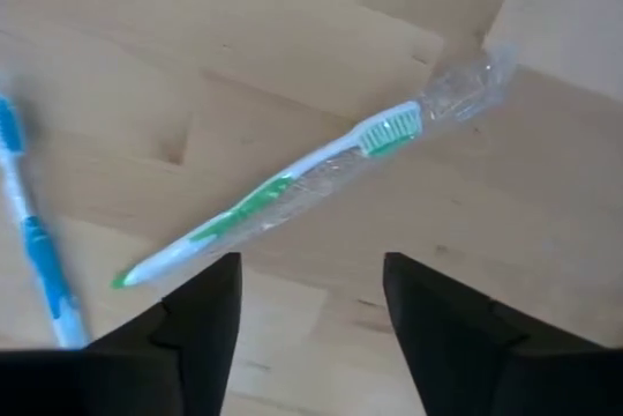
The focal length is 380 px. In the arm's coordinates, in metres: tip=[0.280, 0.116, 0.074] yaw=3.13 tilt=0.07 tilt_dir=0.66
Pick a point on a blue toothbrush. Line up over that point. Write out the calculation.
Blue toothbrush: pixel (31, 220)
Going straight down, the gripper lands at: (312, 176)
Gap right in the picture ≈ -0.145 m
Gap up in the picture ≈ -0.025 m
Picture right, in the arm's axes = (cos(yaw), sin(yaw)) = (cos(3.13), sin(3.13)) = (-1.000, 0.012)
Picture up, in the arm's axes = (-sin(yaw), cos(yaw)) = (-0.012, -1.000)
Move = gap right · picture right + gap up · picture up = -0.145 · (-1.000, 0.012) + (-0.025) · (-0.012, -1.000) = (0.145, 0.023) m
Target = tip + move = (0.280, 0.116) + (0.145, 0.023) = (0.425, 0.139) m
Length of the move = √(0.145² + 0.023²) = 0.147 m
Lined up to begin with (within 0.02 m)? 0.147 ≥ 0.02, so no
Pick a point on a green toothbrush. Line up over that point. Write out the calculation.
Green toothbrush: pixel (284, 197)
Going straight down, the gripper lands at: (312, 176)
Gap right in the picture ≈ -0.013 m
Gap up in the picture ≈ -0.011 m
Picture right, in the arm's axes = (cos(yaw), sin(yaw)) = (cos(3.13), sin(3.13)) = (-1.000, 0.012)
Picture up, in the arm's axes = (-sin(yaw), cos(yaw)) = (-0.012, -1.000)
Move = gap right · picture right + gap up · picture up = -0.013 · (-1.000, 0.012) + (-0.011) · (-0.012, -1.000) = (0.013, 0.011) m
Target = tip + move = (0.280, 0.116) + (0.013, 0.011) = (0.293, 0.127) m
Length of the move = √(0.013² + 0.011²) = 0.017 m
Lined up to begin with (within 0.02 m)? 0.017 < 0.02, so yes
